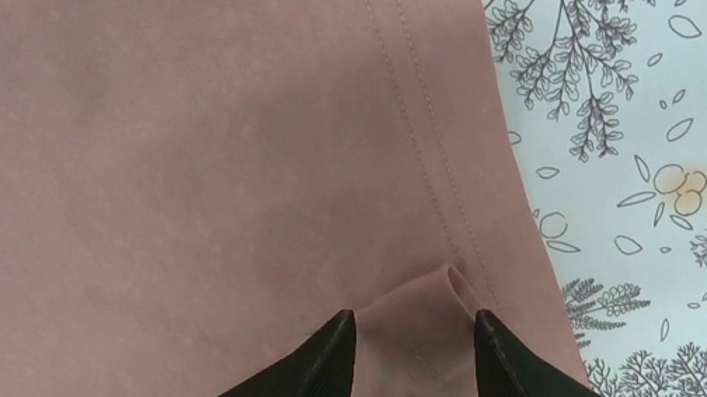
Which way is the floral cloth at (681,49) from the fingertips, left or right, and how far (millimetres)? Leave out the unit. Use signs: + is right.
74
lateral delta fingertips to the pink cloth at (239,138)
Answer in millimetres. Leave out the unit. Count right as positive.
-46
Estimate how much forward motion is left before the fingertips draw level with the floral cloth at (681,49). Answer in millimetres. Leave out the unit.
60
Looking down the gripper's axis, how far ahead of the tips is the pink cloth at (239,138) (millimetres)? Leave out the unit.
36
